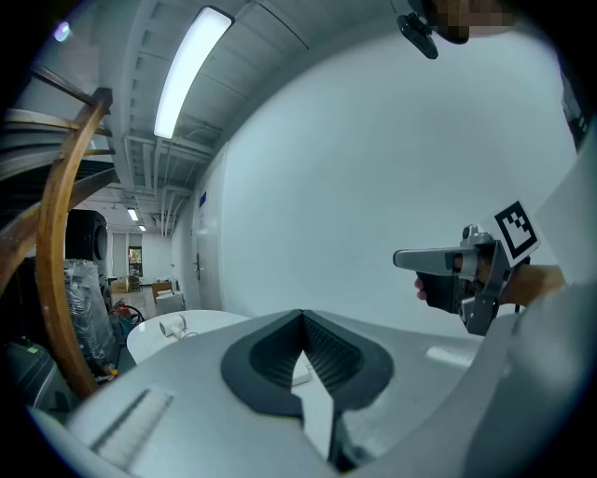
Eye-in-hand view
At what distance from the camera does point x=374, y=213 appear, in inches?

Approx. 14.2 in.

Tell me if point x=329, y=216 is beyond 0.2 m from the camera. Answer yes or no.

Yes.

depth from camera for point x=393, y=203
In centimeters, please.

Approx. 32.9 cm.

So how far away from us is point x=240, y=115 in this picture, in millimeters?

Approx. 977 mm.

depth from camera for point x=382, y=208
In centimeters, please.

Approx. 34.6 cm.

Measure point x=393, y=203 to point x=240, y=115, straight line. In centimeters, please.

Approx. 145.4 cm.

